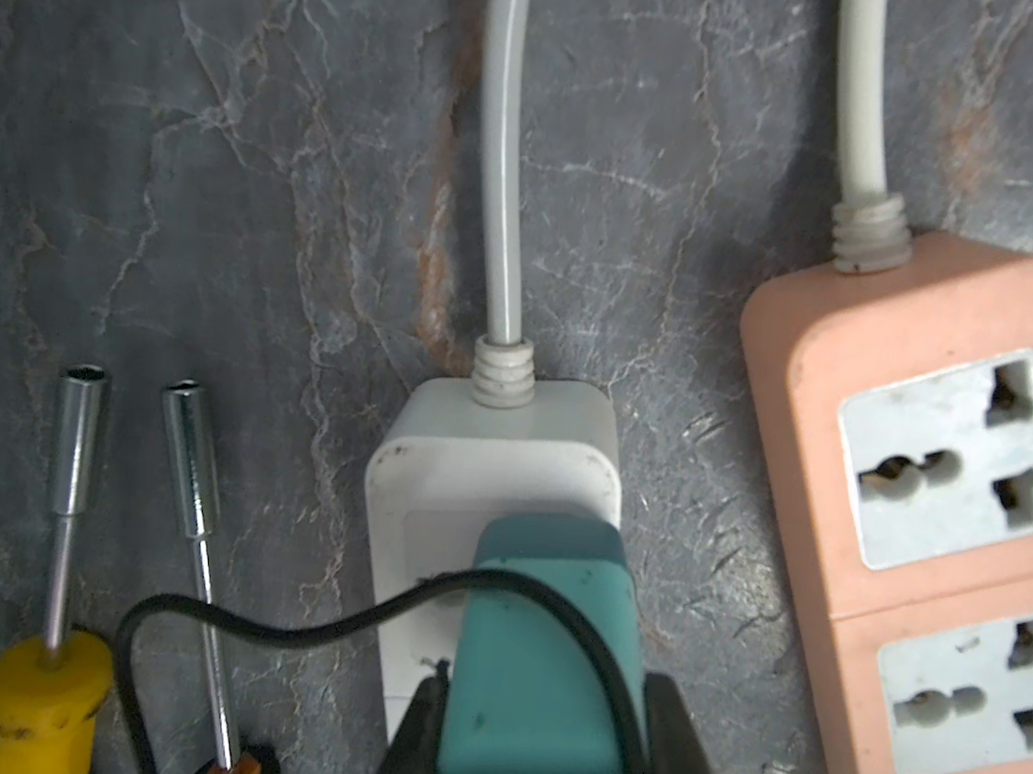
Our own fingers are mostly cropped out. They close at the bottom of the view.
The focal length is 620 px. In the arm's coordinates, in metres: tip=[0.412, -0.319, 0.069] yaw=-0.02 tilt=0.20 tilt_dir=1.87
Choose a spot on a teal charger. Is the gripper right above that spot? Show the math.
Teal charger: pixel (527, 745)
Spot straight below the gripper: (559, 531)
Error right in the picture ~ -0.001 m
Error up in the picture ~ 0.012 m (measured in the arm's xy plane; from this camera angle, the point appears below the landing spot)
Picture right, in the arm's axes = (cos(yaw), sin(yaw)) = (cos(-0.02), sin(-0.02)) = (1.000, -0.020)
Picture up, in the arm's axes = (-sin(yaw), cos(yaw)) = (0.020, 1.000)
Move = error right * picture right + error up * picture up = -0.001 * (1.000, -0.020) + 0.012 * (0.020, 1.000) = (-0.001, 0.012) m
Goal = tip + move = (0.412, -0.319) + (-0.001, 0.012) = (0.411, -0.307) m
Length of the move = sqrt((-0.001)**2 + 0.012**2) = 0.012 m
Lined up (within 0.02 m)? 0.012 < 0.02, so yes
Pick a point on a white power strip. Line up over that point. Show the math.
White power strip: pixel (466, 461)
Spot straight below the gripper: (559, 531)
Error right in the picture ~ -0.018 m
Error up in the picture ~ 0.028 m
Picture right, in the arm's axes = (cos(yaw), sin(yaw)) = (cos(-0.02), sin(-0.02)) = (1.000, -0.020)
Picture up, in the arm's axes = (-sin(yaw), cos(yaw)) = (0.020, 1.000)
Move = error right * picture right + error up * picture up = -0.018 * (1.000, -0.020) + 0.028 * (0.020, 1.000) = (-0.017, 0.028) m
Goal = tip + move = (0.412, -0.319) + (-0.017, 0.028) = (0.395, -0.291) m
Length of the move = sqrt((-0.017)**2 + 0.028**2) = 0.033 m
Lined up to begin with (within 0.02 m)? 0.033 >= 0.02, so no
